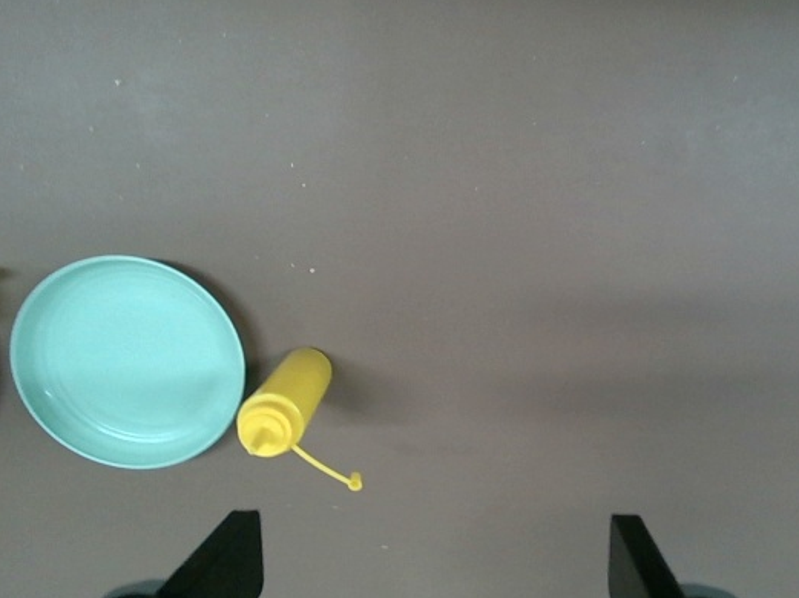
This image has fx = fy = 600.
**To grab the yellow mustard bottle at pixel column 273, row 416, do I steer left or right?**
It's left for the yellow mustard bottle at pixel column 273, row 416.

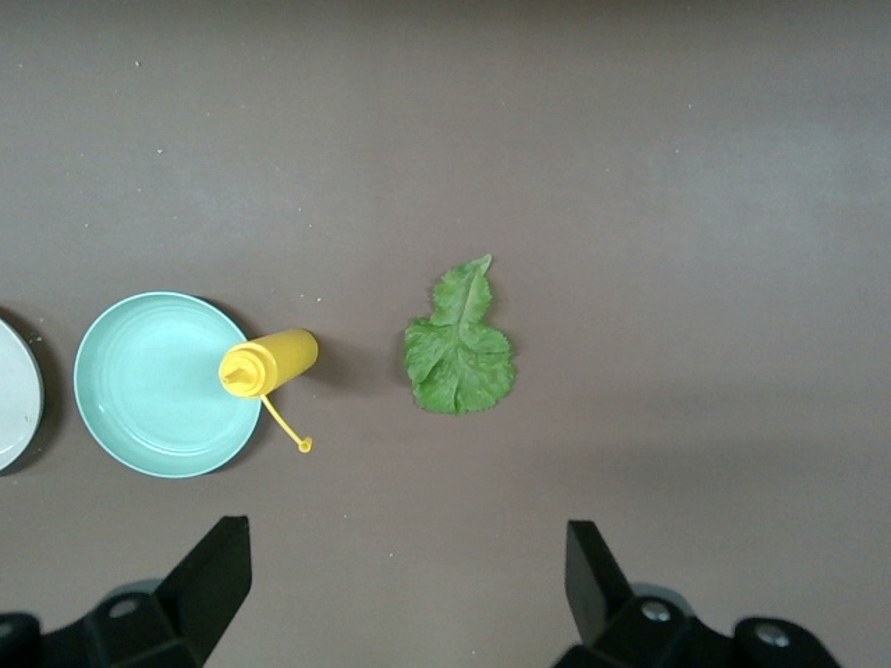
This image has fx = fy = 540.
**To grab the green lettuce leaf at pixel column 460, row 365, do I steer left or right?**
It's right for the green lettuce leaf at pixel column 460, row 365.

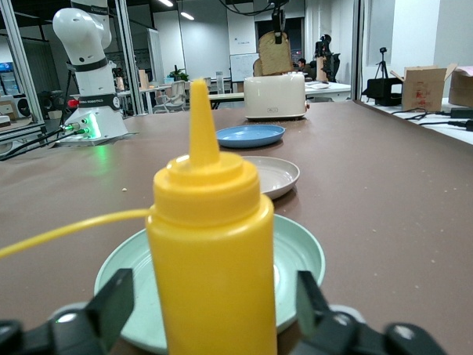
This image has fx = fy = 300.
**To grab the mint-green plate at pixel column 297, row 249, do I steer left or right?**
It's right for the mint-green plate at pixel column 297, row 249.

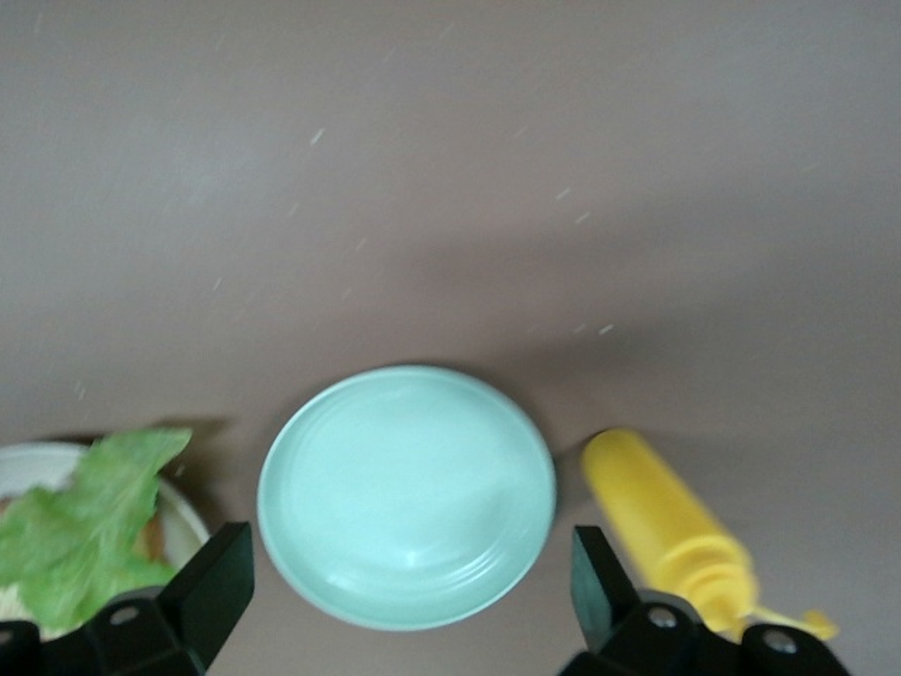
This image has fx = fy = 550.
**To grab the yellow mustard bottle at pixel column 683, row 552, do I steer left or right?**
It's right for the yellow mustard bottle at pixel column 683, row 552.

